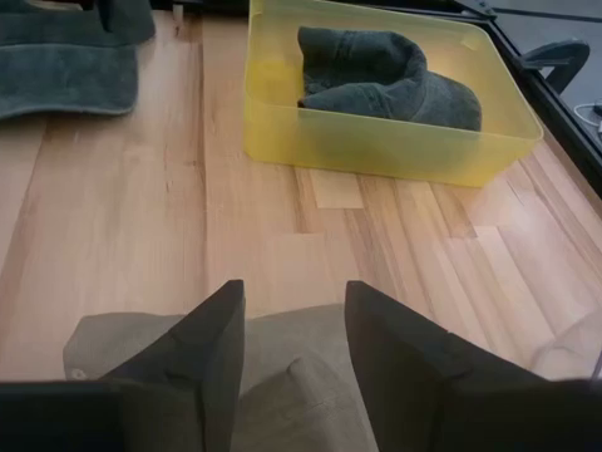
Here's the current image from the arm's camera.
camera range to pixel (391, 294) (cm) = 31.1
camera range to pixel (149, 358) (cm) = 6.2
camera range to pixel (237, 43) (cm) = 47.0
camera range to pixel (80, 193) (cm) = 30.1
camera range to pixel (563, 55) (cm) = 53.1
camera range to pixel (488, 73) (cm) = 42.7
